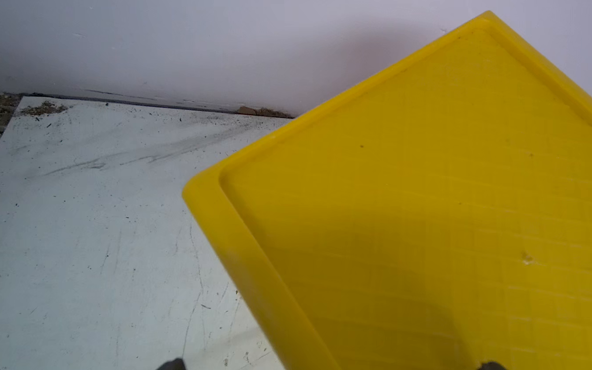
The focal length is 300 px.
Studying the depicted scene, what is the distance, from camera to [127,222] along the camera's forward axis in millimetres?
355

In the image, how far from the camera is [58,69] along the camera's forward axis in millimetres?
417

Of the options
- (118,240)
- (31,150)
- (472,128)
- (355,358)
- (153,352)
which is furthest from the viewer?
(31,150)

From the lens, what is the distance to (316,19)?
1.002 feet

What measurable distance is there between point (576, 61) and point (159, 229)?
0.483 m

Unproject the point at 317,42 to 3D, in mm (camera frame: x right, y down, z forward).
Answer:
(26, -139, 326)

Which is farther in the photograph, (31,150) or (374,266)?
(31,150)

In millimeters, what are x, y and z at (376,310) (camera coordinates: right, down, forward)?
(28, 41, 97)

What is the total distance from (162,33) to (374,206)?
33.1 centimetres

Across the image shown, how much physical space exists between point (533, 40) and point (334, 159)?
300mm

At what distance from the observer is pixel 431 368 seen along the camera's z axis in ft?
0.289

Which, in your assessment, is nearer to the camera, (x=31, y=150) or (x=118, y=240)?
(x=118, y=240)

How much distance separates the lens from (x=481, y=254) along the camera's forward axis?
104mm

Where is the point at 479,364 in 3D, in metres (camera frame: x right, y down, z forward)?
(0.061, 0.056, 0.088)

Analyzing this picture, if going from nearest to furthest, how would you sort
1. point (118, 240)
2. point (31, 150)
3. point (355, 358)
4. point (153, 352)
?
1. point (355, 358)
2. point (153, 352)
3. point (118, 240)
4. point (31, 150)

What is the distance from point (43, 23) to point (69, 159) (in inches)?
5.28

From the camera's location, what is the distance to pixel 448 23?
28.2 cm

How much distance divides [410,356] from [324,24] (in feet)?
0.975

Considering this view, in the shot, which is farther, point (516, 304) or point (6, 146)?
point (6, 146)

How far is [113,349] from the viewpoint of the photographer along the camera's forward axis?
0.296m

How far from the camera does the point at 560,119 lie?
13.0cm

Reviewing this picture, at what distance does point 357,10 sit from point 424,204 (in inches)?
9.41

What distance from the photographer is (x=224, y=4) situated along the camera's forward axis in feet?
1.017
